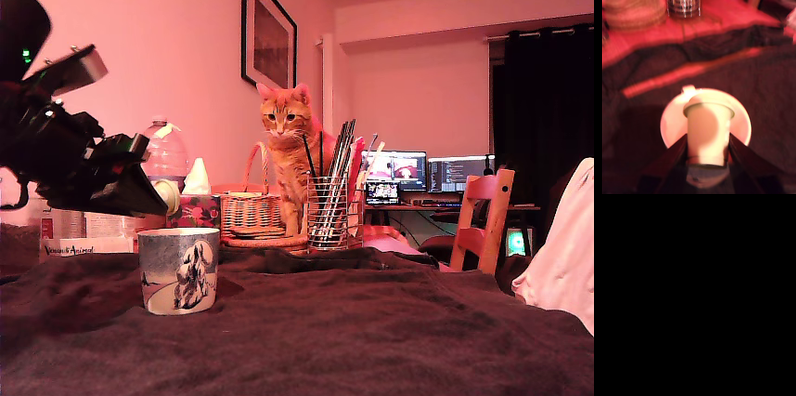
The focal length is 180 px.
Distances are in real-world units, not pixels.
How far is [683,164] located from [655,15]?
414 millimetres

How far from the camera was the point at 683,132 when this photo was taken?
189 millimetres

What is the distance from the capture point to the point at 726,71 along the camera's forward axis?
322mm

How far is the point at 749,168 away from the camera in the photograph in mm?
80

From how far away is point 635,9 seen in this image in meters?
0.416

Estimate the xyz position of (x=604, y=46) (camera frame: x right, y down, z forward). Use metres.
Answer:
(-0.193, -0.102, 0.375)

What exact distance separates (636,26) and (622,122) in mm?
264

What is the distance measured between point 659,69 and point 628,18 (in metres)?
0.172

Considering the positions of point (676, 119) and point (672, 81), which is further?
point (672, 81)

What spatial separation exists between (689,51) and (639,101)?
0.413 ft

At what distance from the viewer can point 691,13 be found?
0.468 m

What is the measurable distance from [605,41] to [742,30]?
0.943ft

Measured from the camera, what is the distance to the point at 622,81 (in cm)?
28.8

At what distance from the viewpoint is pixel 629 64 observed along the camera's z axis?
0.304 metres

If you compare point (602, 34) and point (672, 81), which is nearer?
point (672, 81)

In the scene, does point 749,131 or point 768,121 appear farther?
point 768,121

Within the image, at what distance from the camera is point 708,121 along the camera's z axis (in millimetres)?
104

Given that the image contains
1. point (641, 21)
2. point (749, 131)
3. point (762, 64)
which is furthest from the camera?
point (641, 21)

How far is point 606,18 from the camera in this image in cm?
40.5

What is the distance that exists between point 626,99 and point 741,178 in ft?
0.738

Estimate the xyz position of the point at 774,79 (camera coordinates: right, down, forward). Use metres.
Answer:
(0.128, -0.029, 0.311)

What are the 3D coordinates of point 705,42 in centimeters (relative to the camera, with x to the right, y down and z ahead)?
(1.2, -10.8, 36.0)

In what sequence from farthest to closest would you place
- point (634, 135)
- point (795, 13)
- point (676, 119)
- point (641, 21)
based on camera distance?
point (795, 13) > point (641, 21) > point (634, 135) > point (676, 119)
